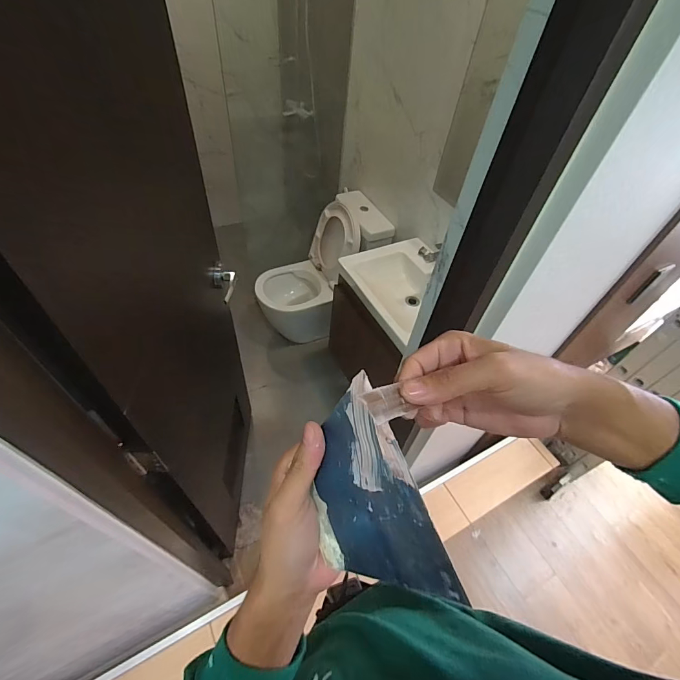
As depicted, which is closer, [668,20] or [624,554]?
[668,20]

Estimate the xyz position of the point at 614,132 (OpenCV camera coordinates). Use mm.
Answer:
(349, -264, 463)

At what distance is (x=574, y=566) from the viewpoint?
1575mm

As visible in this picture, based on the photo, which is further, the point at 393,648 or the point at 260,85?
the point at 260,85

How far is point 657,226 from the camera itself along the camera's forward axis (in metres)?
0.78

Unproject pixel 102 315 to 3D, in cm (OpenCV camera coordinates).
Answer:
(-35.2, -3.6, 54.0)

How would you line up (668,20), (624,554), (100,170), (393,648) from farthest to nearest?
1. (624,554)
2. (100,170)
3. (668,20)
4. (393,648)

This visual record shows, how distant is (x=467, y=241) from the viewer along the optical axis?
2.268 ft

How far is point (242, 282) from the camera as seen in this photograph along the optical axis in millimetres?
2213

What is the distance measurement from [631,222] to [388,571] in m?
0.96

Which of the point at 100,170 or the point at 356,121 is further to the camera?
the point at 356,121

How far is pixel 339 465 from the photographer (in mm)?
261

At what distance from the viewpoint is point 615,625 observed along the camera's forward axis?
1439 mm

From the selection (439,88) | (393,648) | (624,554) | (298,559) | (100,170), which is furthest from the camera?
(624,554)

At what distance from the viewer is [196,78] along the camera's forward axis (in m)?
2.23

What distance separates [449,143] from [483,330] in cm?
94.8

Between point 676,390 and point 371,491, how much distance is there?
1487 mm

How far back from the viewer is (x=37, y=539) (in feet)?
1.59

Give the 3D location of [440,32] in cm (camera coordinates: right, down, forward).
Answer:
(34.8, -106.5, 126.4)

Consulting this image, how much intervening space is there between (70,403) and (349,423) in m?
0.46

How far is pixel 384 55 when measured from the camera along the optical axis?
151.6 cm

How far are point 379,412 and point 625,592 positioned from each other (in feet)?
6.64

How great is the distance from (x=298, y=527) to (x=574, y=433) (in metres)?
0.21
